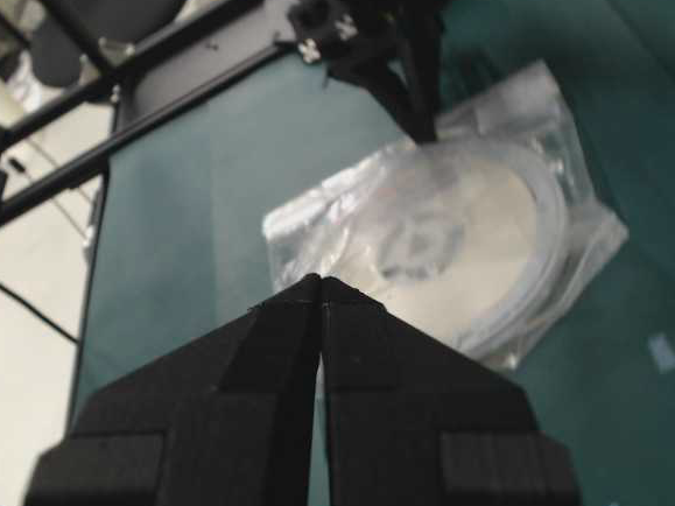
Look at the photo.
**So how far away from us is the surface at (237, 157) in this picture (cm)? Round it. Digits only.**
64

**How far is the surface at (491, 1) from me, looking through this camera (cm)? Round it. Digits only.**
60

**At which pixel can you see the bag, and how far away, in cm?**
(549, 112), 49 centimetres

